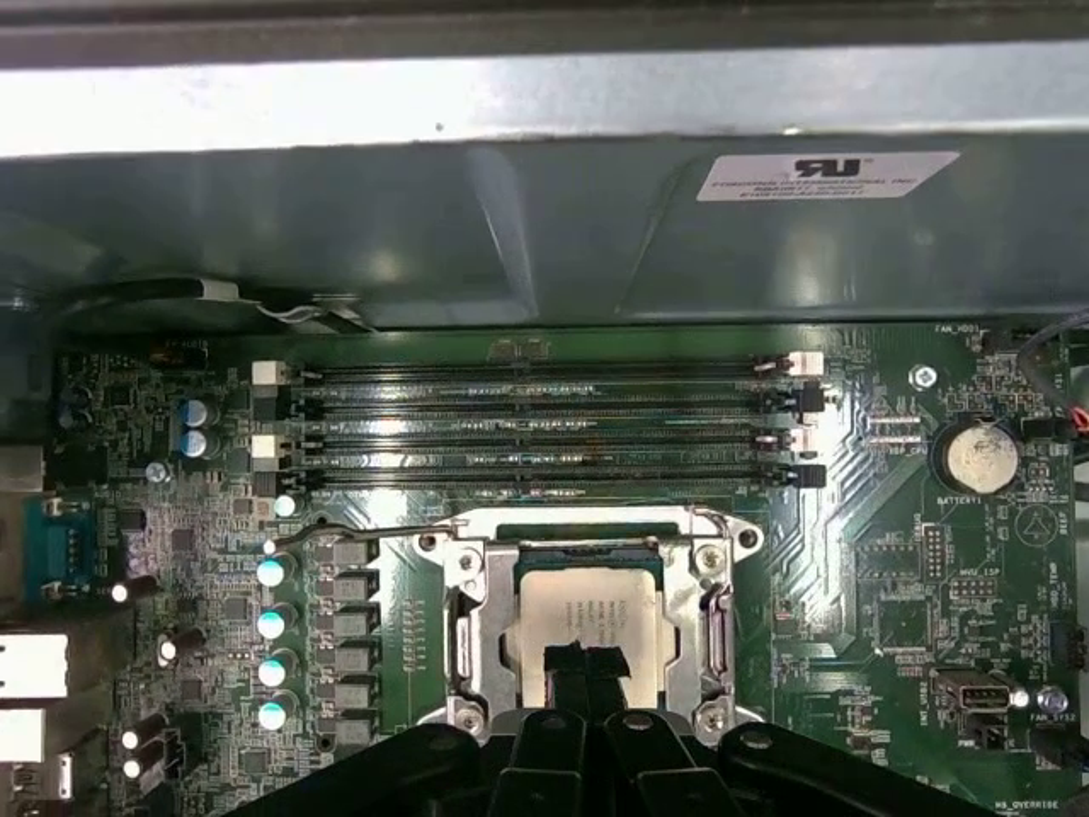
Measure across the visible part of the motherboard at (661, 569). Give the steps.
Real size ≈ 30.8 cm
Edges: (24, 571), (1074, 569)
Size in the image = √((1074 − 24)² + (571 − 569)²) = 1050 px
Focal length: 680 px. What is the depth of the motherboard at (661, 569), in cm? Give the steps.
Distance from the camera = focal length × real size / size in the image = 680 × 30.8 / 1050 = 19.9 cm
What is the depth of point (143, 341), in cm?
19.2
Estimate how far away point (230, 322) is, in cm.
19.4
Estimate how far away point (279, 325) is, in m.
0.199
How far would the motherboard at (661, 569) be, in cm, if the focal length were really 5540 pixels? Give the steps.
Distance from the camera = focal length × real size / size in the image = 5540 × 30.8 / 1050 = 162.5 cm
